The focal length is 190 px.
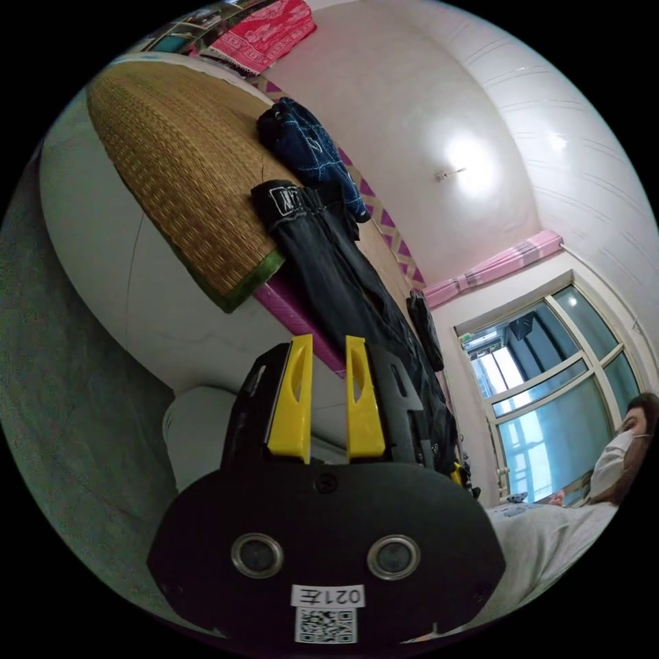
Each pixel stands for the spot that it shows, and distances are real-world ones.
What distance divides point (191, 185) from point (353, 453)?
0.21m

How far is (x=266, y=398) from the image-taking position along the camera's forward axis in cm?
7.8

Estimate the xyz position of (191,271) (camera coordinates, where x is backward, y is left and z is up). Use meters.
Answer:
(-0.143, 0.126, 0.057)

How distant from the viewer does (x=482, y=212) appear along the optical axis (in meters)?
1.48

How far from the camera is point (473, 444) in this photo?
1039mm

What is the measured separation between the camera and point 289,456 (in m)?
0.06

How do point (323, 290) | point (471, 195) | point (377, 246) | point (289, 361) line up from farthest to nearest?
point (471, 195) > point (377, 246) > point (323, 290) > point (289, 361)

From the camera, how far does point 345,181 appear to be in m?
0.38

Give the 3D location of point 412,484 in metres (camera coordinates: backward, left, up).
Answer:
(-0.044, -0.024, -0.044)

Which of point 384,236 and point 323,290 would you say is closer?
point 323,290

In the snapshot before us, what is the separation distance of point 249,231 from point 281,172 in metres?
0.21

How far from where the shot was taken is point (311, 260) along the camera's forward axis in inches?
7.65

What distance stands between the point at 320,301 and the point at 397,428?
0.16 m

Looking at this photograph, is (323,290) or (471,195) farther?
(471,195)

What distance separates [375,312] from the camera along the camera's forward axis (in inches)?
13.15

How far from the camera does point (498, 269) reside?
1630mm

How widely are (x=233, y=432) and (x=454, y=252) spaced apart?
2563 mm

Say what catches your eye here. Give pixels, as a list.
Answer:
- dark blue garment (308,151)
- person (548,535)
- woven straw mat (185,178)
- bed (103,261)
- black jeans (344,274)
- window (548,391)
